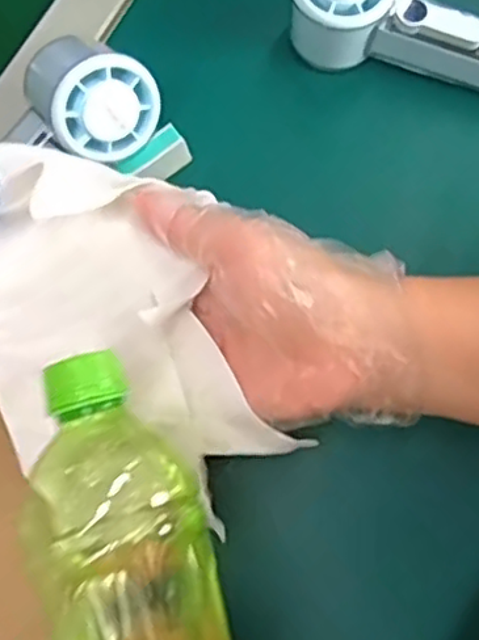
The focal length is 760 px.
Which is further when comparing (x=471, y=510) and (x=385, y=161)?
(x=385, y=161)

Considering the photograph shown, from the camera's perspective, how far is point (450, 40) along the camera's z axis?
0.39m

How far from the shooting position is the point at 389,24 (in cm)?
38.9

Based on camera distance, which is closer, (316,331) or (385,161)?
(316,331)

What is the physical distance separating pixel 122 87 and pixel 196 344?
0.14 metres

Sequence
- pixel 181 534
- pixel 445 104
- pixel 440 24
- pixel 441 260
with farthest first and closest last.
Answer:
pixel 441 260 > pixel 445 104 > pixel 440 24 > pixel 181 534

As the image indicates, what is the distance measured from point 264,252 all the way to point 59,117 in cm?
14.8

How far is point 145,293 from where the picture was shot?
34.4 centimetres

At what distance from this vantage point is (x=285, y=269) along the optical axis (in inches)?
11.63

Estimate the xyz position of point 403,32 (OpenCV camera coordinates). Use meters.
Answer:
(0.089, -0.156, 0.391)

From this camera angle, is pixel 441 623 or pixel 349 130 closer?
pixel 441 623

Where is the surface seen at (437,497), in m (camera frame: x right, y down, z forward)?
(0.103, 0.091, 0.404)

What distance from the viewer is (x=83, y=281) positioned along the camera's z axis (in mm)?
347

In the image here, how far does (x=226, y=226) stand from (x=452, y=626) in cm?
23.8

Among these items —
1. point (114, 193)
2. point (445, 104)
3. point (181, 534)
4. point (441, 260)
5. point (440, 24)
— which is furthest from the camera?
point (441, 260)

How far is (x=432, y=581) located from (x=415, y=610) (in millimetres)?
16

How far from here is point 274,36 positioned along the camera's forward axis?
44.7 centimetres

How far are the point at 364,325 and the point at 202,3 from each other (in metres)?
0.26

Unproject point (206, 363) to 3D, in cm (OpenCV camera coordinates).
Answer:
(-1.4, 1.8, 34.5)

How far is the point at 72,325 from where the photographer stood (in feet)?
1.15

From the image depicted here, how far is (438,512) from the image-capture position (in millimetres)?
404

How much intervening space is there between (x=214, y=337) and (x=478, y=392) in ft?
0.39

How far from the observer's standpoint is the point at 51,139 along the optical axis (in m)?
0.39
